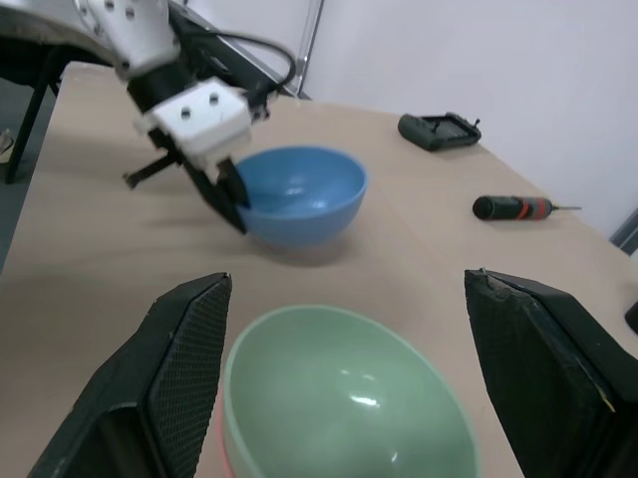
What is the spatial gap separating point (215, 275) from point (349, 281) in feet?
0.906

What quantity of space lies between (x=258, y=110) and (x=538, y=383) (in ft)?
0.928

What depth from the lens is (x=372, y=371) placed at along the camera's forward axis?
0.257 metres

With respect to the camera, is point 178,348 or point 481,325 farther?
point 481,325

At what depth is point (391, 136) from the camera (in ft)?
2.375

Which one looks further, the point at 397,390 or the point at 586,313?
the point at 397,390

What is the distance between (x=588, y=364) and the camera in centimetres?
6.1

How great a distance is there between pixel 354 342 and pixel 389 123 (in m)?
0.617

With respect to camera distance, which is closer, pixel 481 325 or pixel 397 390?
pixel 481 325

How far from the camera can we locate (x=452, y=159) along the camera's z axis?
2.363ft

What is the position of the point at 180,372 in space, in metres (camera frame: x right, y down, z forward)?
(-0.023, 0.023, 0.067)

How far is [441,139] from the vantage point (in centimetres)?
72.3

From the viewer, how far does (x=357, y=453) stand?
235 millimetres

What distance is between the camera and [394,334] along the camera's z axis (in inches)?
10.01

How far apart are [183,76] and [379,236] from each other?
0.257 meters

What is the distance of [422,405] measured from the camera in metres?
0.240

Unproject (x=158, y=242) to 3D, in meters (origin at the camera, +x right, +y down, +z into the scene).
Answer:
(-0.133, 0.003, 0.335)

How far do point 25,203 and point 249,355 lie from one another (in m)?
0.263

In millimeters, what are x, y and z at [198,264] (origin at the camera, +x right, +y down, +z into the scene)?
(-96, 21, 328)

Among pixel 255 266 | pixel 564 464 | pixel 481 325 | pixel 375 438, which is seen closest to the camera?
pixel 564 464

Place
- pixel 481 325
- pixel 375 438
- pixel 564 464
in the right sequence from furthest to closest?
pixel 375 438
pixel 481 325
pixel 564 464

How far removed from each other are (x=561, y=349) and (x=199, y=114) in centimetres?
24.3

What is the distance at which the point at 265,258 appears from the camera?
0.357m
